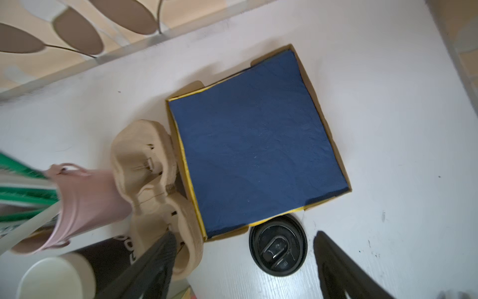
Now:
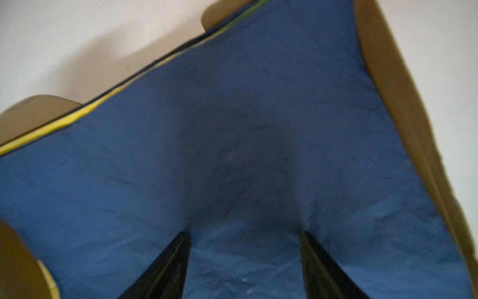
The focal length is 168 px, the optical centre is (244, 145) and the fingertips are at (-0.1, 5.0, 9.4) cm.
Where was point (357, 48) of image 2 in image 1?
[299, 74]
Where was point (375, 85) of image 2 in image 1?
[305, 86]
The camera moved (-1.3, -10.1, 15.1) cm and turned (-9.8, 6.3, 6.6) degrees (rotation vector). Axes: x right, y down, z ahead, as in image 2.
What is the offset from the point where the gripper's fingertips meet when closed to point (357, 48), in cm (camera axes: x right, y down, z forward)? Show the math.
Match in image 1: (299, 74)
Lens distortion: small
Without the rotation = (299, 74) rotated by (9.8, -6.3, -6.6) degrees = (273, 34)
Parallax in x = 273 - 357 = -84 px
Pixels from centre = 273 - 244 = 29 px
Depth = (focal length * move right - pixels from centre * move ahead) / parallax = (168 * (-1.3) - 29 * 15.1) / (-84) = (-218.4 - 437.9) / (-84) = -656.3 / (-84) = 7.8 cm
Right of the camera ~ 5.3 cm
Down from the camera ~ -4.2 cm
From the fingertips = (right, down, depth) - fingertips = (5.3, -4.2, 7.8) - (-0.1, 5.0, 9.4) = (5.4, -9.2, -1.6) cm
Between the fingers? no
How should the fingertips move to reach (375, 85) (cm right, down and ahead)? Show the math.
Match in image 1: (305, 86)
Lens distortion: small
Without the rotation = (305, 86) rotated by (9.8, -6.3, -6.6) degrees = (280, 48)
Parallax in x = 280 - 375 = -95 px
Pixels from centre = 280 - 244 = 36 px
Depth = (focal length * move right - pixels from centre * move ahead) / parallax = (168 * (-1.3) - 36 * 15.1) / (-95) = (-218.4 - 543.6) / (-95) = -762 / (-95) = 8.0 cm
Right of the camera ~ 6.3 cm
Down from the camera ~ -2.7 cm
From the fingertips = (right, down, depth) - fingertips = (6.3, -2.7, 8.0) - (-0.1, 5.0, 9.4) = (6.4, -7.7, -1.4) cm
Between the fingers? no
